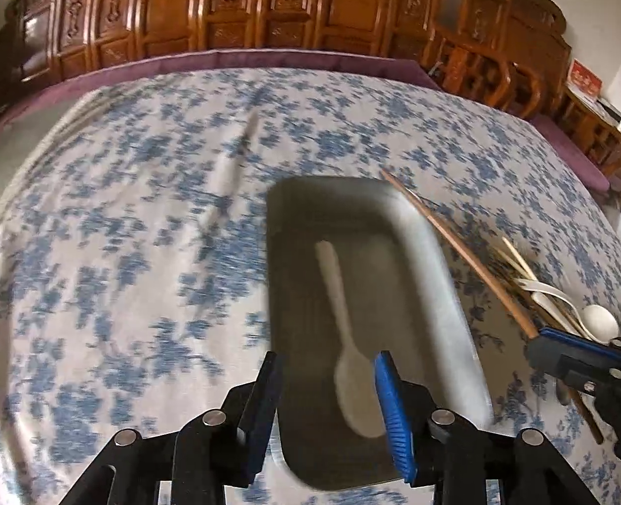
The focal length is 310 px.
Estimate depth: the white spoon at pixel [348, 343]. Answer: 8.3 inches
What's the z-distance of the surface at [353, 393] from the camera? Answer: 7.4 inches
Is the surface at [196, 431] at a shallower depth than the surface at [353, 89]? Return a boolean. Answer: true
between the surface at [229, 81] and the surface at [493, 494] which is further from camera Answer: the surface at [229, 81]
How far back from the lens is the surface at [476, 156]? Answer: 16.2 inches
